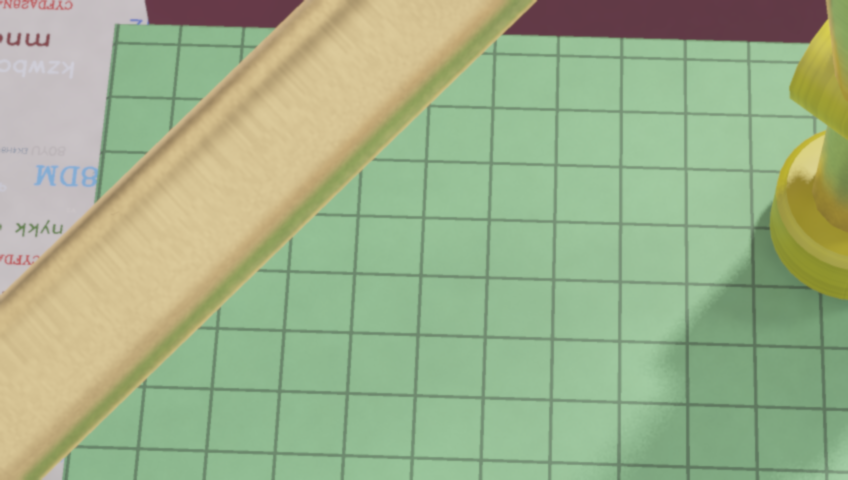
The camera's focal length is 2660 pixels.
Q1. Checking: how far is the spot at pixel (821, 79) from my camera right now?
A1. Roughly 105.2cm from the viewpoint.

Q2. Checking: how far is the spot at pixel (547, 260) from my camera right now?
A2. Roughly 116.8cm from the viewpoint.

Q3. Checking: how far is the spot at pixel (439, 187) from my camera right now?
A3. Roughly 118.6cm from the viewpoint.

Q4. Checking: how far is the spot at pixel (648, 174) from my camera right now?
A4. Roughly 118.8cm from the viewpoint.

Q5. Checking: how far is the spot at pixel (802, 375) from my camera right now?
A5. Roughly 114.0cm from the viewpoint.

